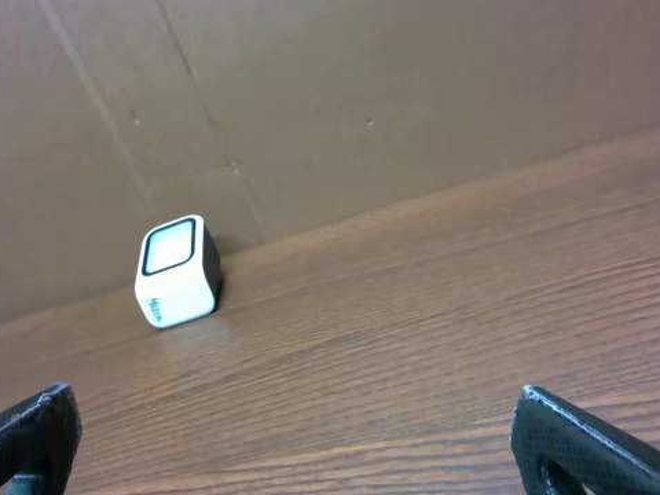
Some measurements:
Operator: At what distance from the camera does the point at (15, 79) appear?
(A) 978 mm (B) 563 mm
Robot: B
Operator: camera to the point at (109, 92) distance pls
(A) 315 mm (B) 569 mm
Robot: B
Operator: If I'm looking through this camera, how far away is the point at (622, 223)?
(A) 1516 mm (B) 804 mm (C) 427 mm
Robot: C
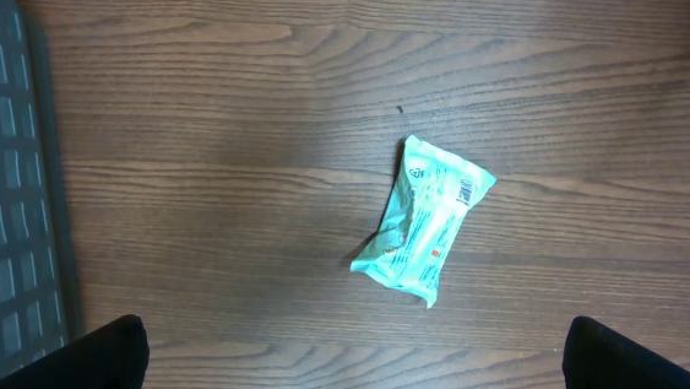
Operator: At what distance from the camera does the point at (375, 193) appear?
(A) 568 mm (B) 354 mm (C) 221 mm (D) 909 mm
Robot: B
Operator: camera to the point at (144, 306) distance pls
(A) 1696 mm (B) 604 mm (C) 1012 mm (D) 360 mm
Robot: D
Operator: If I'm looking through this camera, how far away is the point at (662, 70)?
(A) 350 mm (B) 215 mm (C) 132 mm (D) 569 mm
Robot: A
